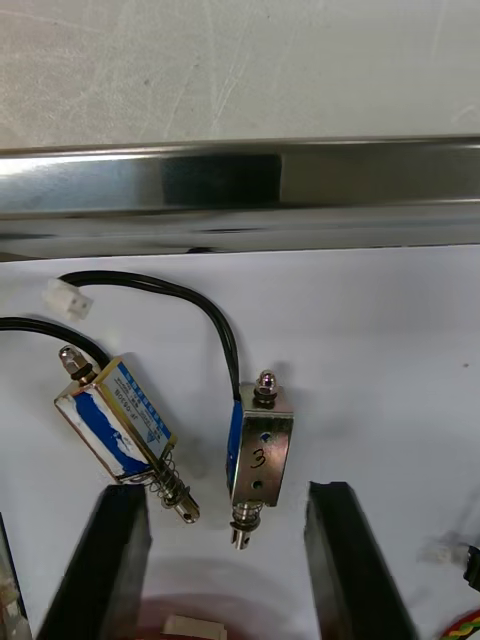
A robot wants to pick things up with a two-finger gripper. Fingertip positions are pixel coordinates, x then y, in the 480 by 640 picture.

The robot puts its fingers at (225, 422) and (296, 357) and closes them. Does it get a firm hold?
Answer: No

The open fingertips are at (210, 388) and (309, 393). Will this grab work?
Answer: Yes

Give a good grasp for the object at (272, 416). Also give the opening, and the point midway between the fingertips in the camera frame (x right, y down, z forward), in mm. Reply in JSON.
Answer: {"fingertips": [[190, 456], [314, 461]], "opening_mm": 37, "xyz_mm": [7, 44, 116]}

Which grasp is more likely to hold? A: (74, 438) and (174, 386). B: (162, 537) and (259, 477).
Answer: A

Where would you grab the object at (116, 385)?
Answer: [[75, 460], [198, 397]]

